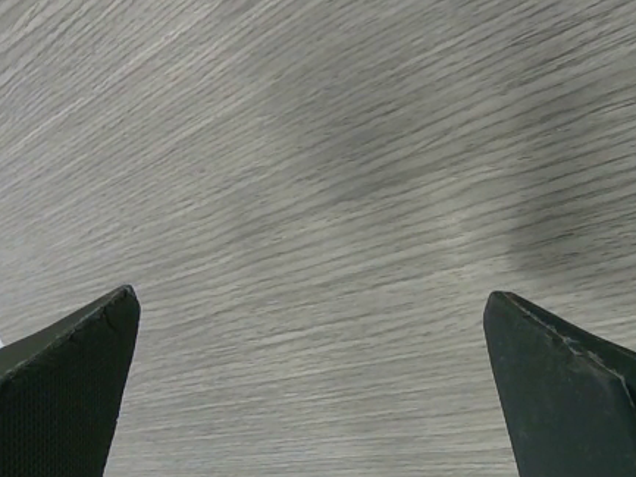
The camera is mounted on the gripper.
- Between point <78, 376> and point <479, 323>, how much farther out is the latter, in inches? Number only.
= 2.4
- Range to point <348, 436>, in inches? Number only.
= 8.8
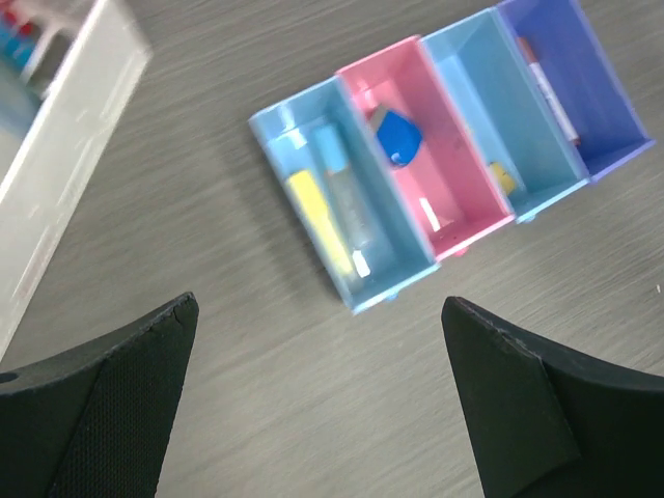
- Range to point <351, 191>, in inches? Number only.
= 14.7
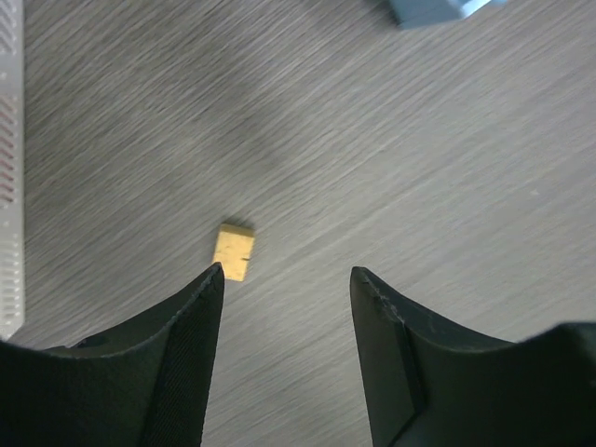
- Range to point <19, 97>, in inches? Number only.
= 7.4
